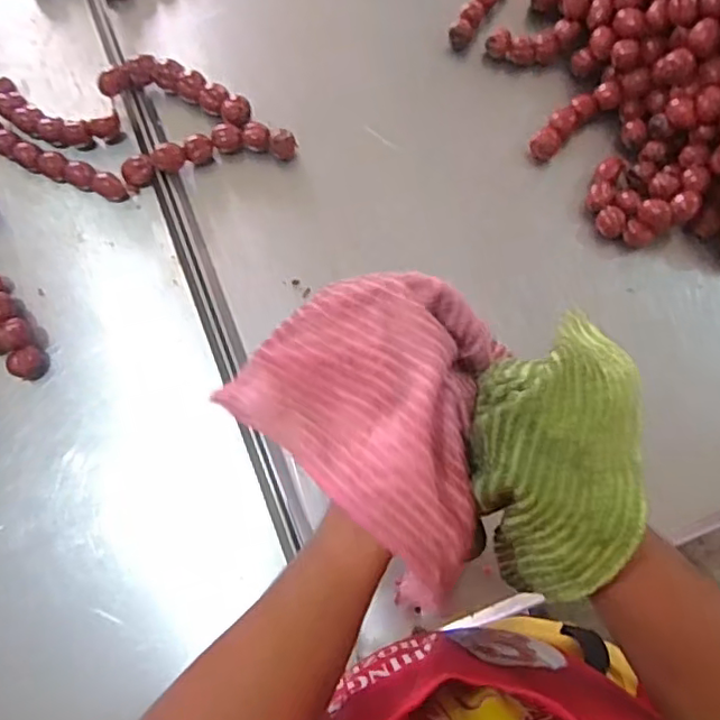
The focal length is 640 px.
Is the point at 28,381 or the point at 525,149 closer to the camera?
the point at 28,381

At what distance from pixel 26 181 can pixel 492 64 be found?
0.635 metres

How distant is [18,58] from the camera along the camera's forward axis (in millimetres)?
919

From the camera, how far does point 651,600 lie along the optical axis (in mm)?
385

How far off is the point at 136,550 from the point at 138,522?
0.100 ft

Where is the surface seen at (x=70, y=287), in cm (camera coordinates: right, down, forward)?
(-35.5, -8.8, 80.2)

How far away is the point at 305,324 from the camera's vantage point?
371mm

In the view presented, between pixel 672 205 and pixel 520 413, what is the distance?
1.878ft

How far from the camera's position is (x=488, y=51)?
88.1cm

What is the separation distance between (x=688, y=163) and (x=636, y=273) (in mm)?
147

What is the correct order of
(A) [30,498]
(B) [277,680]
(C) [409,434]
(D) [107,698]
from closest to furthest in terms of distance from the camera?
(C) [409,434], (B) [277,680], (D) [107,698], (A) [30,498]

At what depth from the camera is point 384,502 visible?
32.6cm

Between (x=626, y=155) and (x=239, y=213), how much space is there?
50.5 centimetres

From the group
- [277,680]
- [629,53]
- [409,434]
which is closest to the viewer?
[409,434]

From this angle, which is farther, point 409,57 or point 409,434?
point 409,57

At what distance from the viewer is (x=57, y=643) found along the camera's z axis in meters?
0.672

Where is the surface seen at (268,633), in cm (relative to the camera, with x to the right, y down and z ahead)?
(-5.5, 16.4, 38.0)

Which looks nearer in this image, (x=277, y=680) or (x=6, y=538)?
(x=277, y=680)

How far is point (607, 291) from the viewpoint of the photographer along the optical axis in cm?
78.9

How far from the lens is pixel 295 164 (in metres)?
0.853

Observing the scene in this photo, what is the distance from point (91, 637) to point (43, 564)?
96mm

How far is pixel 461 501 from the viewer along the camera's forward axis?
1.137 ft

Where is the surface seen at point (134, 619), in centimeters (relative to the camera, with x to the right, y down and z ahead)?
(-24.2, 27.9, 68.5)
